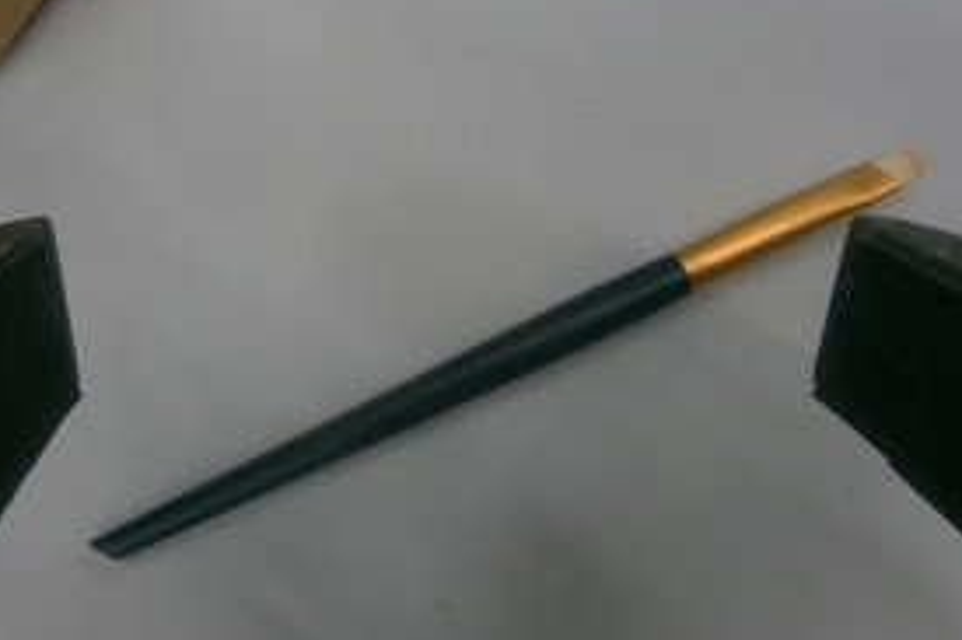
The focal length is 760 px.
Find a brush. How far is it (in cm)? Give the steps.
Position in the image: (491, 361)
Endpoints: (97, 548), (920, 161)
Span in the image = sqrt((920 - 97)^2 + (548 - 161)^2) = 909 px
Physical span: about 15.1 cm
Depth = focal length * physical span / span in the image = 760 * 15.1 / 909 = 12.6 cm
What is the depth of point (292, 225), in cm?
13.5
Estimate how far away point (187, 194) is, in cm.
13.9
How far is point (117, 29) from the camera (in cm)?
14.4
